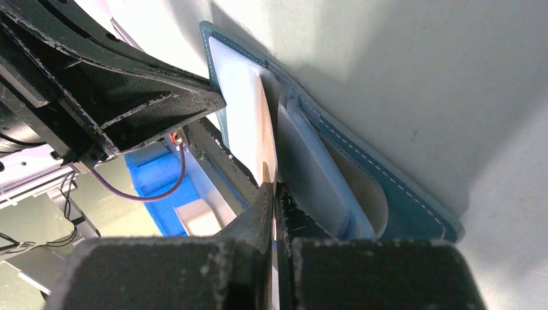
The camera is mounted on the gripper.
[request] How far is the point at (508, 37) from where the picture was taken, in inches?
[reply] approx. 2.1 in
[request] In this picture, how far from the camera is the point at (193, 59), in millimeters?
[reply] approx. 227 mm
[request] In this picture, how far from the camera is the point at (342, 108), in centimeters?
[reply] approx. 10.1 cm
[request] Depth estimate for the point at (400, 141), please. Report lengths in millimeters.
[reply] approx. 85 mm
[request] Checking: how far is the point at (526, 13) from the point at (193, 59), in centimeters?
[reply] approx. 21.7 cm
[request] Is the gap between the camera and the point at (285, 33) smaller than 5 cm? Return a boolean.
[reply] false
